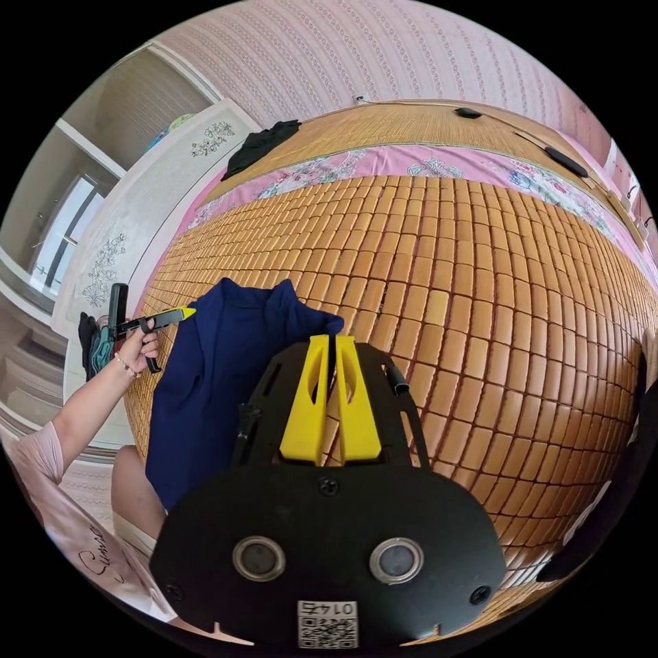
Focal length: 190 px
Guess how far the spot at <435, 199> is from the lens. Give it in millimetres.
185
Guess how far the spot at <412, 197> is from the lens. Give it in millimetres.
200
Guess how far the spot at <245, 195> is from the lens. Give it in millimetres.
437
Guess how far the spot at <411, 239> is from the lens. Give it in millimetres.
181
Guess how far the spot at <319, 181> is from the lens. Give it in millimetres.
298
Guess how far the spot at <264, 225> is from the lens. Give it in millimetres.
313
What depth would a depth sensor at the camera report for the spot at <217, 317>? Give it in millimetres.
261
